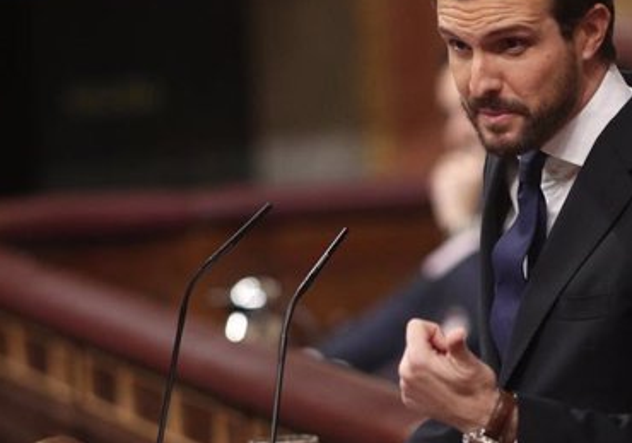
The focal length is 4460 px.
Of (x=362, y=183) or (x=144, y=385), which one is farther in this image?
(x=362, y=183)

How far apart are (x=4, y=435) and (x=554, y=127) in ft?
23.1

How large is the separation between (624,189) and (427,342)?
36 centimetres

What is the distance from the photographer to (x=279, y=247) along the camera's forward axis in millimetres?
13382

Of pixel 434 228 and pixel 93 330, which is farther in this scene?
pixel 434 228

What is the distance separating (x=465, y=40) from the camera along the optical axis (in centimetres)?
441

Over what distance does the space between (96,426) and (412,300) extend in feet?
2.60

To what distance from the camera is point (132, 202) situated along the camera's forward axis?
1351 centimetres

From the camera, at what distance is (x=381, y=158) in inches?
642

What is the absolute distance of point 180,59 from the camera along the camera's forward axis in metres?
17.5

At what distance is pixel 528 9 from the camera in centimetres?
435

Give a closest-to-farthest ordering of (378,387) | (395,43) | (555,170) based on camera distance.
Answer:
(555,170), (378,387), (395,43)

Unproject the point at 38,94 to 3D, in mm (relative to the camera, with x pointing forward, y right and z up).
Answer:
(18024, -1123, 512)

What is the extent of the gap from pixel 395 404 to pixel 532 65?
2.64 m

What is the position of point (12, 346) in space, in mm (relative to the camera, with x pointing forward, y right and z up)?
(11357, -774, -318)

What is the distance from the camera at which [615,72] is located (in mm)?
4564

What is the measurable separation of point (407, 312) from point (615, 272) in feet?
18.8

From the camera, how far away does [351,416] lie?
700 centimetres

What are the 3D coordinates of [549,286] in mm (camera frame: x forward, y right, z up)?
(4448, 233, -65)

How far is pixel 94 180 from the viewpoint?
17.6 metres

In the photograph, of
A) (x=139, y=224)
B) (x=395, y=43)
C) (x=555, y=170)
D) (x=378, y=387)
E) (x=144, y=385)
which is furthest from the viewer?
(x=395, y=43)

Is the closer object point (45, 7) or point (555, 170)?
point (555, 170)

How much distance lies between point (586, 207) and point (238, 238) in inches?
15.1
